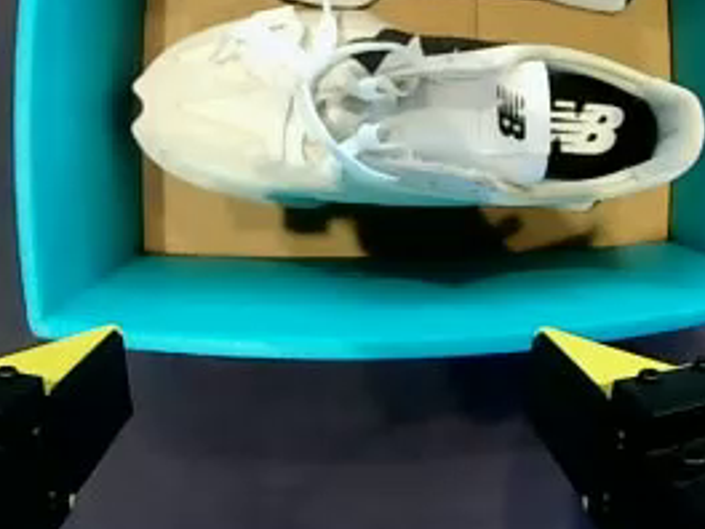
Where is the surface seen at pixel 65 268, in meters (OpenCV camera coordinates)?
(-0.126, 0.007, 0.228)

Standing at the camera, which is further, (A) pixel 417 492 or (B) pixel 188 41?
(A) pixel 417 492

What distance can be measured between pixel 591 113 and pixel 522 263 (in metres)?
0.100

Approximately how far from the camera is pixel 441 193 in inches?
9.29

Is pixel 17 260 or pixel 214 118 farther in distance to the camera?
pixel 17 260

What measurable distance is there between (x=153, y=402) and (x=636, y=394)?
35.1 cm

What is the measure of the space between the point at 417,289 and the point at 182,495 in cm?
25.5

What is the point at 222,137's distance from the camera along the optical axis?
0.255 m

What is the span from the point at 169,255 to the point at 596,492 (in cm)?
29.9

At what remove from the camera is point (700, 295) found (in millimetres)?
240

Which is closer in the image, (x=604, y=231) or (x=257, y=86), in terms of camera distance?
(x=257, y=86)

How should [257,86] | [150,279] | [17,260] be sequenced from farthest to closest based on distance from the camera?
[17,260]
[150,279]
[257,86]

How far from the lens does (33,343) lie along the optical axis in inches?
14.17

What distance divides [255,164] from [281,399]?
0.183 metres

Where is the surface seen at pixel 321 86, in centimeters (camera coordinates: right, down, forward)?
(-1.3, -7.3, 22.4)

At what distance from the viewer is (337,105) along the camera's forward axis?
22.7cm

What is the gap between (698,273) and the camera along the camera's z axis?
275 mm

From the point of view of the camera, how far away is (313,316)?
241 mm

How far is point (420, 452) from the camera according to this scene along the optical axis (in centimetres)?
38.8

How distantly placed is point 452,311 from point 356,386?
14.5 centimetres

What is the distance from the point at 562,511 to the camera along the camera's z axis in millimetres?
412

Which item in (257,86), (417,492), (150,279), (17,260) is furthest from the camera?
(417,492)

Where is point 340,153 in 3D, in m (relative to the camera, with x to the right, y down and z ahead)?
(-0.005, -0.045, 0.226)
